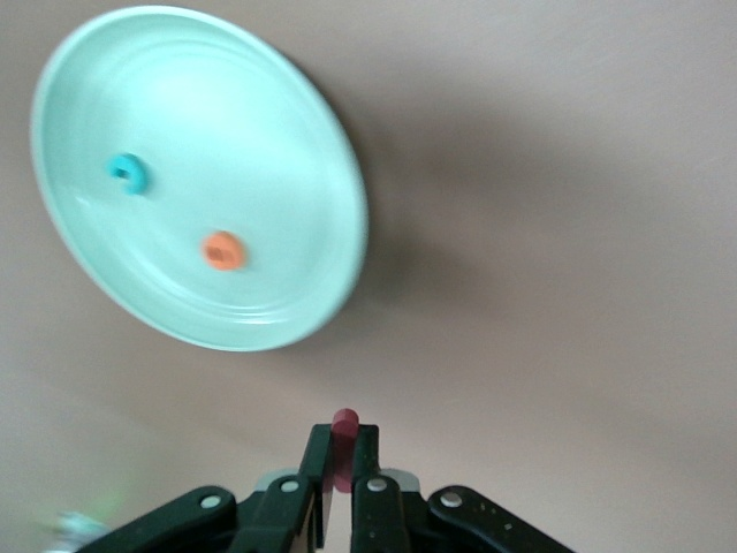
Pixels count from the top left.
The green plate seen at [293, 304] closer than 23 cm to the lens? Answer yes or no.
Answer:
no
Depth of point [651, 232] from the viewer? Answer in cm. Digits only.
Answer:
23.2
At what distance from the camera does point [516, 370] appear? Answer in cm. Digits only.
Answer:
28.8
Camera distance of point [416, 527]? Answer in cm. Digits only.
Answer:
10.8
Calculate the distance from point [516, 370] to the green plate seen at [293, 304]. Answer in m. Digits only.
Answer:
0.150
